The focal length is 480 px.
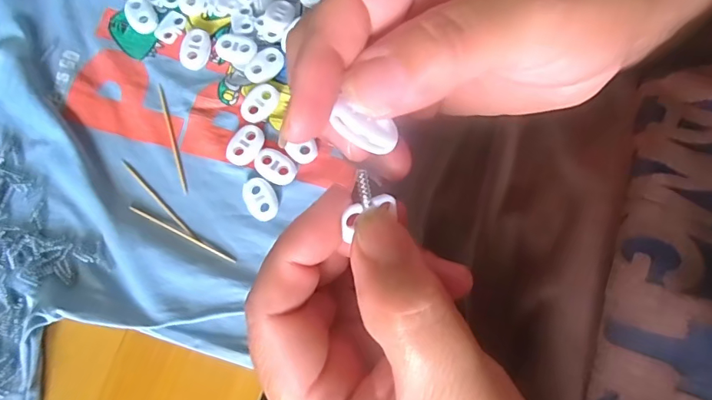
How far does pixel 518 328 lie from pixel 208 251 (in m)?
0.147

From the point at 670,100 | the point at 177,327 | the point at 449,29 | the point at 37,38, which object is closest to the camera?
the point at 449,29

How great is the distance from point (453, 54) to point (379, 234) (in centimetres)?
5.2

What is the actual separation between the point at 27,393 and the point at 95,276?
0.059 meters

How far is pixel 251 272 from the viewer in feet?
0.773

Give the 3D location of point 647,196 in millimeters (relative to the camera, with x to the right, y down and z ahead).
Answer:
(94, -1, 160)

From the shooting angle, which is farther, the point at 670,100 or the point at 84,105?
the point at 84,105

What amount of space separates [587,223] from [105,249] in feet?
0.717

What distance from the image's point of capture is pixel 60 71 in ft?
0.821

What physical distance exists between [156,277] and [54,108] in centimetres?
10.6

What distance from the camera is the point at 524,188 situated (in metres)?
0.204

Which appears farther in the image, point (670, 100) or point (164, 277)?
point (164, 277)

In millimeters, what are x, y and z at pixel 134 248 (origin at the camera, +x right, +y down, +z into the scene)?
(-109, 24, 231)

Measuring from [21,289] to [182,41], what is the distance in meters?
0.151

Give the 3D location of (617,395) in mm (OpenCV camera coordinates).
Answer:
(79, 59, 149)

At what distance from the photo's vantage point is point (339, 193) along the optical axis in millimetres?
140

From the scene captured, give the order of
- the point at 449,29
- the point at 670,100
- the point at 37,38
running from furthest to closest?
the point at 37,38 → the point at 670,100 → the point at 449,29

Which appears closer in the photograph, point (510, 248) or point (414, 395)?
point (414, 395)

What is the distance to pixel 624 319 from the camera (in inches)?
5.93

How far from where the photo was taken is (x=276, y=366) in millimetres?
128

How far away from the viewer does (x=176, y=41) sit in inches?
10.21

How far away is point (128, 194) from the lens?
0.790 ft

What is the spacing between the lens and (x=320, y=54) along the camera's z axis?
0.404 feet
